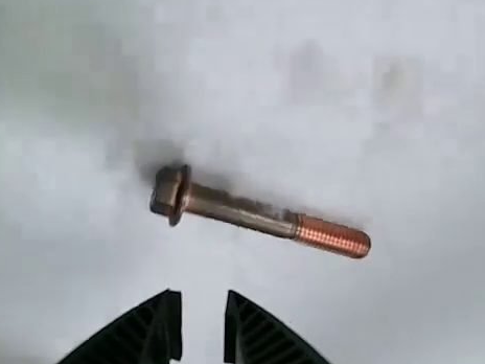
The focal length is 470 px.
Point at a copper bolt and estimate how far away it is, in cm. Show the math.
Pixel: (258, 212)
Edges: (153, 190), (350, 226)
Size in the image = √((350 − 153)² + (226 − 190)²) = 200 px
Physical size ≈ 7.3 cm
Depth = focal length × physical size / size in the image = 470 × 7.3 / 200 = 17.2 cm
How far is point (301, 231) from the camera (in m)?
0.17
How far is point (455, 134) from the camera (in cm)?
15.0
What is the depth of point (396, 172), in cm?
15.8
